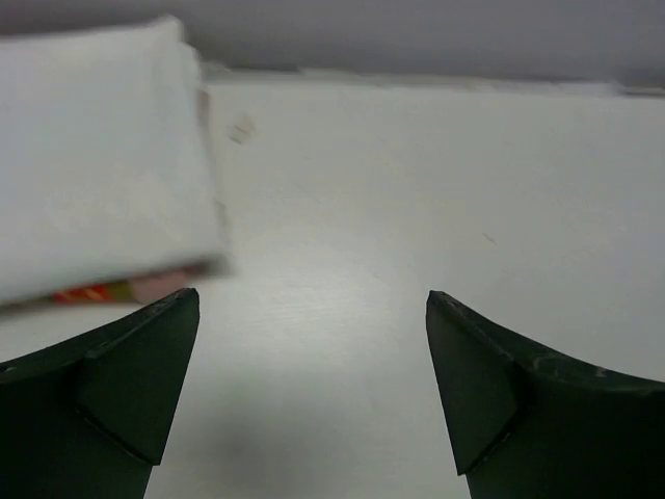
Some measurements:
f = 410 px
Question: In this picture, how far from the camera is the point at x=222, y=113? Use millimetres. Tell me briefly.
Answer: The camera is 390 mm from the point at x=222, y=113.

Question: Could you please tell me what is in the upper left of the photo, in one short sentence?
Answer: It is a flat, white, blurry item with straight edges that looks like folded cloth or paper.

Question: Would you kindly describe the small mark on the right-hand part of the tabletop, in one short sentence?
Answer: It is a short, thin, dark slanted line.

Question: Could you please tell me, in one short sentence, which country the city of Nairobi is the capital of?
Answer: Nairobi is the capital of Kenya.

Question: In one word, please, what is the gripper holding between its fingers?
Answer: Nothing

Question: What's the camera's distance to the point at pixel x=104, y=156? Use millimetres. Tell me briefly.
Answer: The camera is 311 mm from the point at pixel x=104, y=156.

